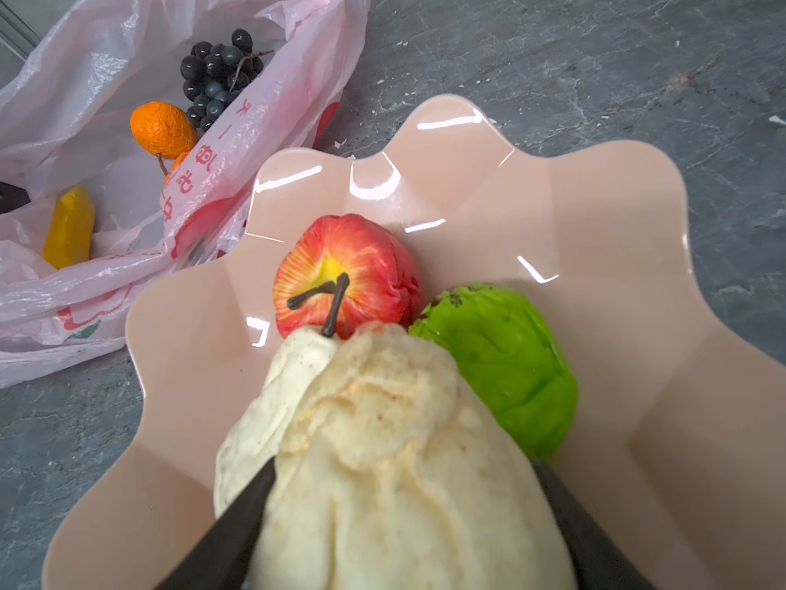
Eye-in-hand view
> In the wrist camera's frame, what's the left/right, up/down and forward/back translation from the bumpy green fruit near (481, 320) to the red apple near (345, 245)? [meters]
0.050 m left / 0.025 m up / 0.025 m forward
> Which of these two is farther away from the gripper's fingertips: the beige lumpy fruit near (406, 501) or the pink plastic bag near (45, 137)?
the pink plastic bag
